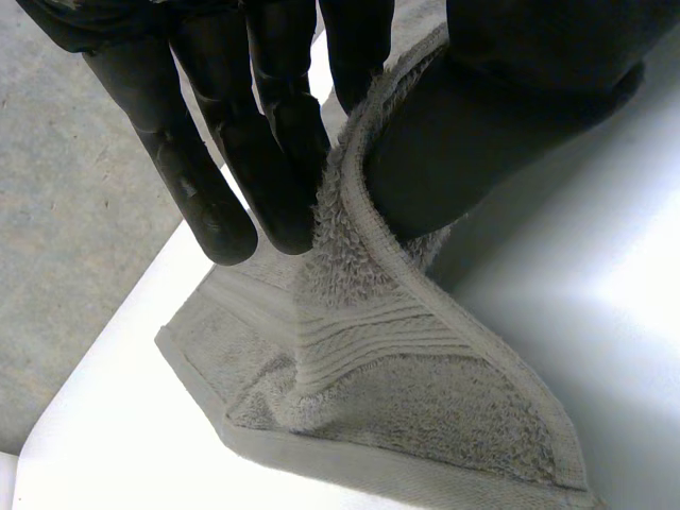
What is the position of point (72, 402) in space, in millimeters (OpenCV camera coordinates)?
(-358, 192, 552)

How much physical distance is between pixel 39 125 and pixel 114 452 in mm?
426

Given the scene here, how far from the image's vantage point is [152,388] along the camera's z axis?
1.520ft

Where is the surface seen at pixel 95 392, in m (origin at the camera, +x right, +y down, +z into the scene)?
(-0.316, 0.172, 0.532)

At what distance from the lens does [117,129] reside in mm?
596

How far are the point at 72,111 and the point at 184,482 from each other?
50.2cm

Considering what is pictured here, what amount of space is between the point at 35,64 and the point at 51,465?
1.646ft

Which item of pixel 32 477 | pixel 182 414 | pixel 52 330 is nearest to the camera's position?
pixel 182 414

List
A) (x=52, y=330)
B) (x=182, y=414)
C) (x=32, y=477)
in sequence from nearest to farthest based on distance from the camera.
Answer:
(x=182, y=414)
(x=32, y=477)
(x=52, y=330)

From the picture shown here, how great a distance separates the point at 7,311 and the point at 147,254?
18.9 cm

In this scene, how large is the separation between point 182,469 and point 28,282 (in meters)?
0.381

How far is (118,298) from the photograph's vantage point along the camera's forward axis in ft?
2.071

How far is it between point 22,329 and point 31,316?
0.069 feet

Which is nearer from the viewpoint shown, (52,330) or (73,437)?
(73,437)

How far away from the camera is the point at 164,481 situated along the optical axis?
1.225 ft

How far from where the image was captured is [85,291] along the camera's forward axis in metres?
0.606

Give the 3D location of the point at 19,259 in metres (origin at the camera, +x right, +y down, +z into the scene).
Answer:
(-0.432, 0.002, 0.556)

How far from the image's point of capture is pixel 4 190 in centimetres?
53.6

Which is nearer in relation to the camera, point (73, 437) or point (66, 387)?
point (73, 437)

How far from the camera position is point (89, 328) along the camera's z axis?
616 mm

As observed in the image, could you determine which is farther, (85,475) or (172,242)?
(172,242)

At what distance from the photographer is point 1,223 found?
0.539 m

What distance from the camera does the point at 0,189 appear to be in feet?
1.750
